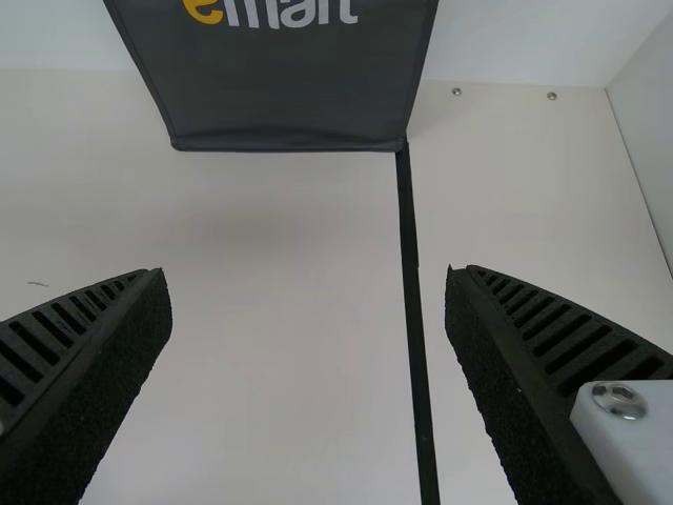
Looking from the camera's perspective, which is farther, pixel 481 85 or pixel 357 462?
pixel 481 85

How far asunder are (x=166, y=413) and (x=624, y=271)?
527 millimetres

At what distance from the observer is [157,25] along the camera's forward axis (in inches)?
14.49

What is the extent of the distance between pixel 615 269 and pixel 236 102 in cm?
47.8

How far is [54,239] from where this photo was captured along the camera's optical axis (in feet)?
1.532

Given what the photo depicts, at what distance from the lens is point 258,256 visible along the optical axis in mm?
468

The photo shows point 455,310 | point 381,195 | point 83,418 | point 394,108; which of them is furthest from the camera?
point 381,195

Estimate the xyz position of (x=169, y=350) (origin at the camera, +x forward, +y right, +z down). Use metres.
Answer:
(0.420, -0.171, 0.101)

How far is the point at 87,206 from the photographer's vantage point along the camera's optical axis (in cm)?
48.6

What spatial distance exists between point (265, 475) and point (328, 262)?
0.221 meters

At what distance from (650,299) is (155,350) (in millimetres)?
545

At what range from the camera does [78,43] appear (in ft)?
1.767

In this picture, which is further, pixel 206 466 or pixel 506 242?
pixel 506 242

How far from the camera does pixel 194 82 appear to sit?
428mm

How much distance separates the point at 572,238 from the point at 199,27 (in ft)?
1.532

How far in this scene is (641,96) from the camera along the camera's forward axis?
1.759 feet

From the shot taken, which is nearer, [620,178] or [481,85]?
[620,178]

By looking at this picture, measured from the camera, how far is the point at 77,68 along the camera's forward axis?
575 millimetres

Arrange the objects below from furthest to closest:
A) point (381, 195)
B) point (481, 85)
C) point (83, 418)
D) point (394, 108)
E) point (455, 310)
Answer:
point (481, 85), point (381, 195), point (394, 108), point (455, 310), point (83, 418)

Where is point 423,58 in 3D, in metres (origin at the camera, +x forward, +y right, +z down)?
(0.412, 0.086, -0.194)

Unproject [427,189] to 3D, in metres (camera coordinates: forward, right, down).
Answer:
(0.517, 0.113, -0.078)

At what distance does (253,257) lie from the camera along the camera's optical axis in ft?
1.533

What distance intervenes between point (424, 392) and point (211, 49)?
392mm
